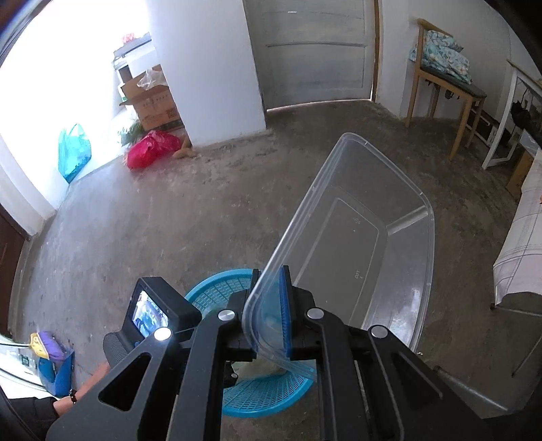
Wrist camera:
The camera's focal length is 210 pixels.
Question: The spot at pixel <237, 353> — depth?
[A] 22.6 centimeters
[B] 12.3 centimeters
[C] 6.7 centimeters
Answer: [C]

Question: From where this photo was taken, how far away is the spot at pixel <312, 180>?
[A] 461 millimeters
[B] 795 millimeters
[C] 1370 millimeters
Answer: [B]

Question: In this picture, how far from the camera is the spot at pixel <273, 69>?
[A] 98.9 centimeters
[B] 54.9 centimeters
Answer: [A]

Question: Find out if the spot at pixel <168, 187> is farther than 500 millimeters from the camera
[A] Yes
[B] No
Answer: [A]

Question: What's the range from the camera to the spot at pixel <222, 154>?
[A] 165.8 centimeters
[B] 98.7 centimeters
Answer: [B]

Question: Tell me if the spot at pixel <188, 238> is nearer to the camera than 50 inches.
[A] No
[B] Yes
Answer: [B]

